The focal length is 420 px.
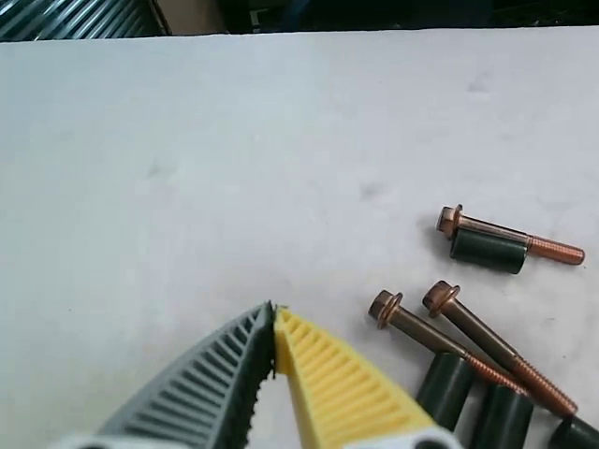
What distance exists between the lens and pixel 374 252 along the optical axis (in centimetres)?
23.5

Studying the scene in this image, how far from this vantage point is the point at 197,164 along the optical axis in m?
0.296

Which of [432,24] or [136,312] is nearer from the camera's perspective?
[136,312]

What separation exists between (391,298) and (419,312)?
2.1 centimetres

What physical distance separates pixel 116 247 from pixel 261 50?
0.240 metres

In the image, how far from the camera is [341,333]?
0.205 meters

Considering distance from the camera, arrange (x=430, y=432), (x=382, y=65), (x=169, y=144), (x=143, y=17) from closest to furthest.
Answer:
(x=430, y=432)
(x=169, y=144)
(x=382, y=65)
(x=143, y=17)

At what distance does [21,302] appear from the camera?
0.752ft

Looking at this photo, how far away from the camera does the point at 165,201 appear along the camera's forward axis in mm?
273

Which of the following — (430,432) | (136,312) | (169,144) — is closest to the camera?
(430,432)

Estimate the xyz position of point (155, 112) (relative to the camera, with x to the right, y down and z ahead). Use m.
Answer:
(-0.117, -0.090, 0.340)

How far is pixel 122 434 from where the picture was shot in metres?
0.079

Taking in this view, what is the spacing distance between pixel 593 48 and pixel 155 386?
0.434 m

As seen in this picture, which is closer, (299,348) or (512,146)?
(299,348)

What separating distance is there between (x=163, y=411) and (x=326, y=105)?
0.283m

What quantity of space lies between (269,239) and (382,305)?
0.263ft

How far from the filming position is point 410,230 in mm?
244

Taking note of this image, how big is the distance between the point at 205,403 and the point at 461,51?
1.227 feet

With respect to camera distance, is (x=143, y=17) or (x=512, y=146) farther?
(x=143, y=17)

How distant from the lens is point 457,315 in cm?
19.6

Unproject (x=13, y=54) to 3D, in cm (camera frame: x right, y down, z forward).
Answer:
(-28.9, -17.1, 42.2)

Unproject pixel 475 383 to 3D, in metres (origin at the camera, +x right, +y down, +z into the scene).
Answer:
(0.076, 0.069, 0.185)

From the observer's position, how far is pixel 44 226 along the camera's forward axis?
265 millimetres
